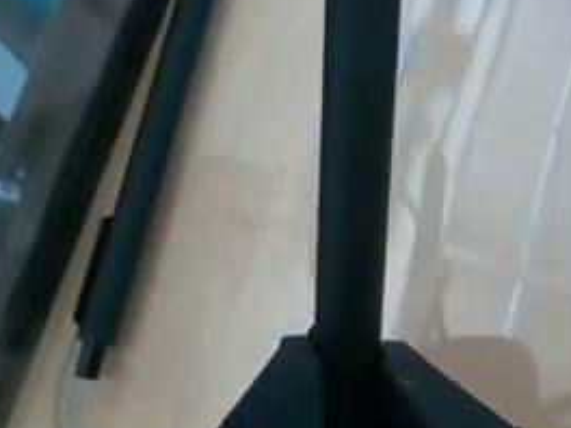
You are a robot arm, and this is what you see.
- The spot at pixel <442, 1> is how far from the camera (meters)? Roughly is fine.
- Around 0.19 meters.
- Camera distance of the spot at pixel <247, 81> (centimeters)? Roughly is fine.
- Around 19 centimeters.
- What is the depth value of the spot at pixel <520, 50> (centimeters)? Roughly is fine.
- Around 18 centimeters.
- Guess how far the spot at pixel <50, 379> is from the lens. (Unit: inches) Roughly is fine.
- Around 7 inches.
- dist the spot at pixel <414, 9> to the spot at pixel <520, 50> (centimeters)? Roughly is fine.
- Around 3 centimeters.
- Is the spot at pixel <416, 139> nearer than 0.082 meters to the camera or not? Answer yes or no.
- No.
